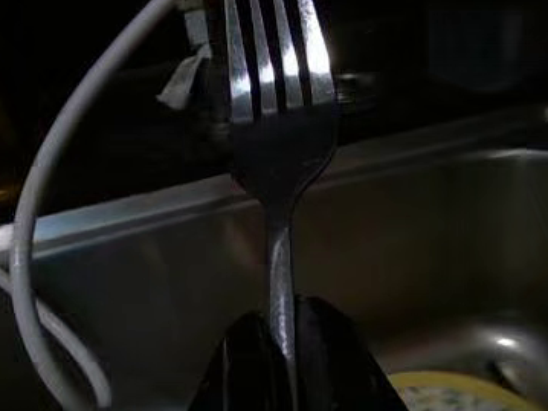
The camera sees the surface at x=542, y=229 at a depth of 47cm.
Of the pair the surface at x=176, y=207 and the surface at x=235, y=87, the one farther out is the surface at x=176, y=207.
The Euclidean distance from the silver fork at x=274, y=71 to the surface at x=235, y=87 measures 1cm.
From the viewpoint of this photo, the silver fork at x=274, y=71 is 14cm away.
Of the surface at x=125, y=194 and the surface at x=255, y=57, the camera is farther from the surface at x=125, y=194.
